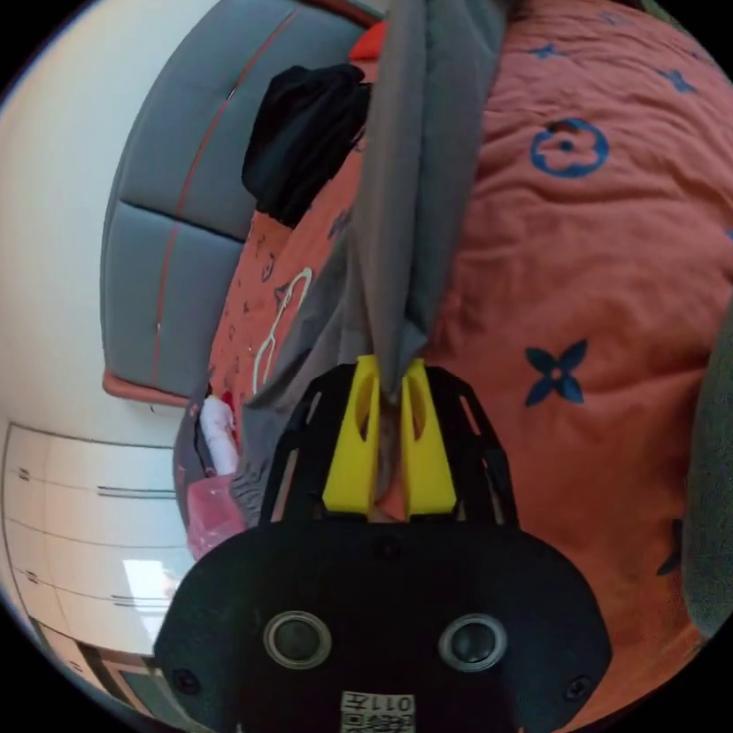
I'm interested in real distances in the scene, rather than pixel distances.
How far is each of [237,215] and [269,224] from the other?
0.332m

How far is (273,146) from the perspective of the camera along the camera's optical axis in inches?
16.98

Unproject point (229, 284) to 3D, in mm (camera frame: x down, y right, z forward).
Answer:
(-364, -623, 1003)

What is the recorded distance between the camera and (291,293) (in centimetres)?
45.8

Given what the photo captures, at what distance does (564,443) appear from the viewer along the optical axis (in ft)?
0.433

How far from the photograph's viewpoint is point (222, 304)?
105.1cm

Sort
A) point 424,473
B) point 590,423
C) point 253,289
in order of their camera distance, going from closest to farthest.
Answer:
point 424,473, point 590,423, point 253,289

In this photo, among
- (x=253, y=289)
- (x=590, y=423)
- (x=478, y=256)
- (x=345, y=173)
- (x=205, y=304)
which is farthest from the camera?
(x=205, y=304)

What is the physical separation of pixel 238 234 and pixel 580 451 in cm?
117.6

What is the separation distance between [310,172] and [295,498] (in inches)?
22.57

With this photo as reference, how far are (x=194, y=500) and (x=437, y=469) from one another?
18.33 inches

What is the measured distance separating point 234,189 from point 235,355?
641 millimetres

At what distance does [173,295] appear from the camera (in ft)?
3.031

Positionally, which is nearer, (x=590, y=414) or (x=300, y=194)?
(x=590, y=414)

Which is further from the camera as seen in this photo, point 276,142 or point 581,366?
point 276,142

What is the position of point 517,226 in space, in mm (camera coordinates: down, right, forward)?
(-108, 117, 154)

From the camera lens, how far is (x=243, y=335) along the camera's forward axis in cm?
72.3

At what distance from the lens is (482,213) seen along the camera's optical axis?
0.173 metres

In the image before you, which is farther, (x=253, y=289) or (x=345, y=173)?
(x=253, y=289)

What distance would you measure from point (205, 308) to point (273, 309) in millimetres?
762

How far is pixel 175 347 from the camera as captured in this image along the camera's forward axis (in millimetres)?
1093

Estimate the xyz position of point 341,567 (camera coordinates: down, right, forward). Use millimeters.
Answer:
(44, -6, 44)

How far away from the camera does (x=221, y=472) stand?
63.0cm
